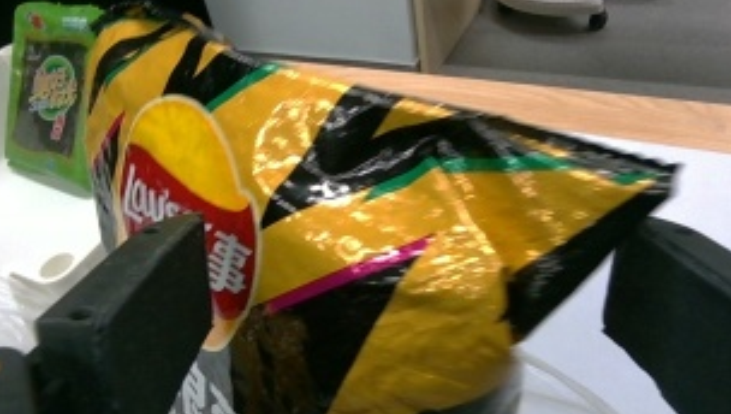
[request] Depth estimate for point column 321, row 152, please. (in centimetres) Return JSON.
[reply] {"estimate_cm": 9.1}
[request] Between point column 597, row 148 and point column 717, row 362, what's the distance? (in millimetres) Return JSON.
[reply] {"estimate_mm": 35}
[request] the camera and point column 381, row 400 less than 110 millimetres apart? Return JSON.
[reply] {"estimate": true}
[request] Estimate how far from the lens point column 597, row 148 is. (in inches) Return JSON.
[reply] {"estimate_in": 3.3}
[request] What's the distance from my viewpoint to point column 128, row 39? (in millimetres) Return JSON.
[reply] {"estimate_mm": 140}
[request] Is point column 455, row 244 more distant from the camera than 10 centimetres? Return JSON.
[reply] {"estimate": false}
